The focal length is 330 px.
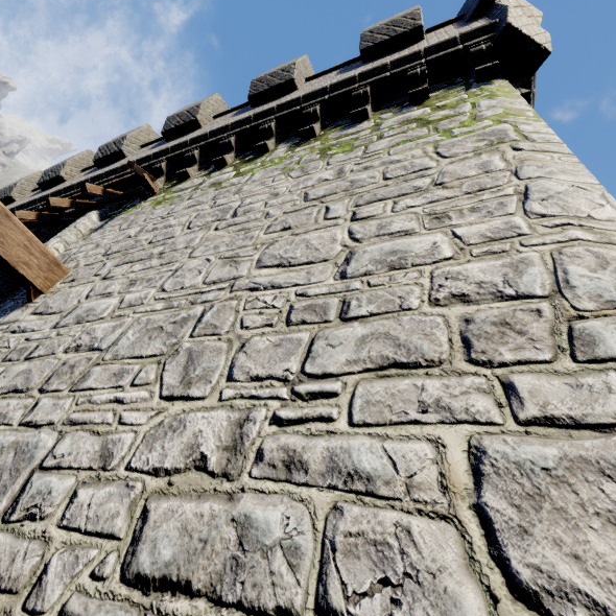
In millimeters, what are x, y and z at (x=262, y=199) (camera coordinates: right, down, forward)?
(-621, -1500, 4613)

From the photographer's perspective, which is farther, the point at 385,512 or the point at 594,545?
the point at 385,512

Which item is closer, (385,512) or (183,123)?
(385,512)

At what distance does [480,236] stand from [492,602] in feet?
6.76

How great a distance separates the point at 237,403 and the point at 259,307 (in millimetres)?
890

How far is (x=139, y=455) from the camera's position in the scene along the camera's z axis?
6.73 ft

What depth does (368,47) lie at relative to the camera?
23.8ft

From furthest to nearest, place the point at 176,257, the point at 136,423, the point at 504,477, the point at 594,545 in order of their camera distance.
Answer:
the point at 176,257 > the point at 136,423 > the point at 504,477 > the point at 594,545

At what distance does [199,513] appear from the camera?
1.64m

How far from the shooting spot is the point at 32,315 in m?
4.49

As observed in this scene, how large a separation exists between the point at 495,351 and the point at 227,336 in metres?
1.83

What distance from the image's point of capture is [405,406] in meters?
1.64

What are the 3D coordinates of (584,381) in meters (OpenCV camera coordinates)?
(1.20, 0.32, 1.42)

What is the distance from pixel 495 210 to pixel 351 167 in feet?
7.42

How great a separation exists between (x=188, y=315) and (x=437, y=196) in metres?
2.50

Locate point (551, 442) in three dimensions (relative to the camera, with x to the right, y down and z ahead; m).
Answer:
(0.97, 0.53, 1.30)

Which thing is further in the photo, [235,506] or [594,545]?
[235,506]

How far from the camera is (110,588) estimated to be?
5.07ft

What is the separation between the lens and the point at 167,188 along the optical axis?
7.38 metres

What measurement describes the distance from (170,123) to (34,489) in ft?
33.5

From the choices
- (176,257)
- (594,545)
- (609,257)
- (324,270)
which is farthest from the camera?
(176,257)

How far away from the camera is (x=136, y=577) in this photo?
1.54m

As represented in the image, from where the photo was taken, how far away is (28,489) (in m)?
2.19
